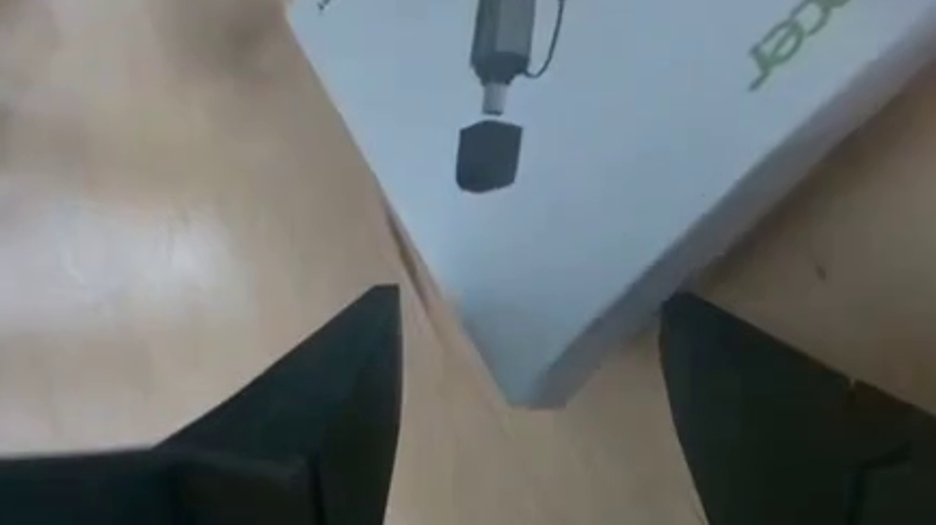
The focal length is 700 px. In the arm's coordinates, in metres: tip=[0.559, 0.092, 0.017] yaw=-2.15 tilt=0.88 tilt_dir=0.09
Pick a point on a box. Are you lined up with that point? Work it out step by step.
Box: at (552, 383)
Where the gripper would land if it went straight down: (564, 325)
Offset right in the picture ≈ -0.004 m
Offset up in the picture ≈ -0.009 m
Picture right, in the arm's axes = (cos(yaw), sin(yaw)) = (cos(-2.15), sin(-2.15)) = (-0.547, -0.837)
Picture up, in the arm's axes = (-sin(yaw), cos(yaw)) = (0.837, -0.547)
Move = offset right · picture right + offset up · picture up = -0.004 · (-0.547, -0.837) + (-0.009) · (0.837, -0.547) = (-0.005, 0.008) m
New position = tip + move = (0.559, 0.092) + (-0.005, 0.008) = (0.554, 0.100) m
Length of the move = √((-0.005)² + 0.008²) = 0.009 m
Lined up (within 0.02 m)? 0.009 < 0.02, so yes
